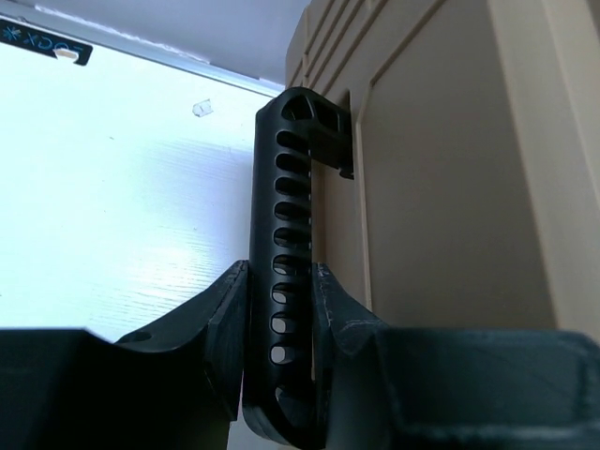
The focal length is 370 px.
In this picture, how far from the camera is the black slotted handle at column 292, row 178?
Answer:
approximately 6.2 inches
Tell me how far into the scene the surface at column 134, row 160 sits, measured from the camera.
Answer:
approximately 17.9 inches
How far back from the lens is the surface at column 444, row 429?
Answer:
approximately 1.3 inches
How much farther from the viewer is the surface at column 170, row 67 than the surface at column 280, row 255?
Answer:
approximately 14.4 inches
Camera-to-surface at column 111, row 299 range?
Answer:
approximately 15.8 inches
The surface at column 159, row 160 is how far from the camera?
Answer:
approximately 18.3 inches
